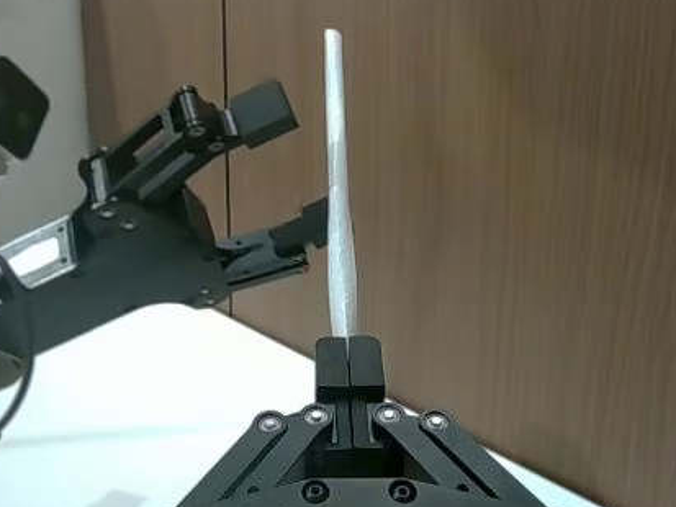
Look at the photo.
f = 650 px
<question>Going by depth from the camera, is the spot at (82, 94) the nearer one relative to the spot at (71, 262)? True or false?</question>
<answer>false</answer>
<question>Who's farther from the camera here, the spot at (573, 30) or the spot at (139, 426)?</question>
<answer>the spot at (139, 426)</answer>
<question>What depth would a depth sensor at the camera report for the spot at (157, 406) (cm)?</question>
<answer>51.9 cm</answer>
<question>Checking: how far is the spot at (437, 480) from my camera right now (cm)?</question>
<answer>12.3 cm</answer>
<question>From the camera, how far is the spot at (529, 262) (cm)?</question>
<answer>41.8 cm</answer>
